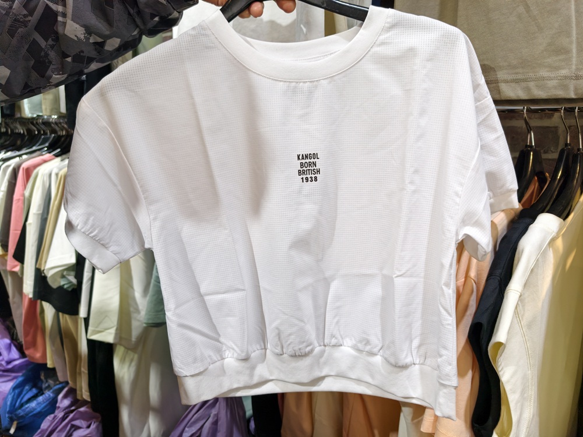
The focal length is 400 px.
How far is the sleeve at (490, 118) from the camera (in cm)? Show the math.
Edges: (467, 39), (494, 213)
Real size ≈ 24.3 cm
Size in pixels = √((494 - 467)² + (213 - 39)²) = 176 px
Depth = focal length × real size / size in pixels = 400 × 24.3 / 176 = 55.2 cm
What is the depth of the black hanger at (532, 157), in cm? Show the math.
Edges: (524, 107), (533, 202)
Real size ≈ 19.7 cm
Size in pixels = √((533 - 524)² + (202 - 107)²) = 95 px
Depth = focal length × real size / size in pixels = 400 × 19.7 / 95 = 82.9 cm
